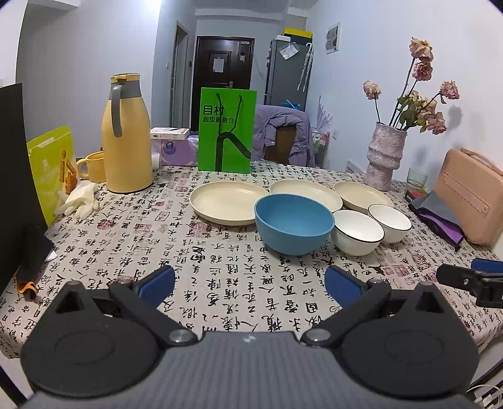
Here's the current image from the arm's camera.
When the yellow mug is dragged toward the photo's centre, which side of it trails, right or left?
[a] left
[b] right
a
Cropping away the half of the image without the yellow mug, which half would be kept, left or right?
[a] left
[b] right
a
